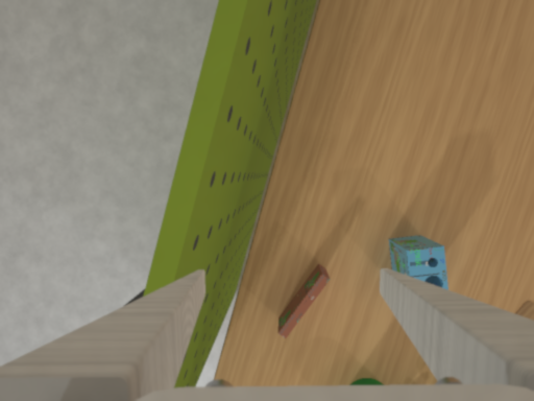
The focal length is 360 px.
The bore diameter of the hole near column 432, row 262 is 1.2 centimetres.
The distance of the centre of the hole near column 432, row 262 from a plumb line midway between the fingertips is 18.4 centimetres.
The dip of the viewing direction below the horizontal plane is 85°.
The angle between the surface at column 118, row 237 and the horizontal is 0°.
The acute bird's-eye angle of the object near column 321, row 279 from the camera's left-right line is 55°.
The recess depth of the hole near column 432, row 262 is 1.9 centimetres.
